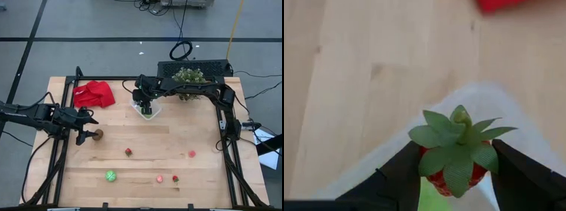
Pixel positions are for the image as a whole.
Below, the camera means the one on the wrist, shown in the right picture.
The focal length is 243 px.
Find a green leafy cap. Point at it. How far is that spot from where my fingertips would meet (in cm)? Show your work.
Where the fingertips would meet: pixel (454, 150), depth ~ 10.9 cm
Green leafy cap: pixel (452, 159), depth ~ 9.1 cm
Ahead = object depth - fingertip depth = 9.1 - 10.9 = -1.8 cm
Right of the fingertips ~ -0.3 cm
Down from the fingertips ~ 0.0 cm
Distance = sqrt(ahead**2 + right**2 + down**2) = sqrt((-1.8)**2 + (-0.3)**2 + 0.0**2) = 1.8 cm
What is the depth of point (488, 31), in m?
0.23
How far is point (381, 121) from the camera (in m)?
0.20
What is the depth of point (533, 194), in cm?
6.6
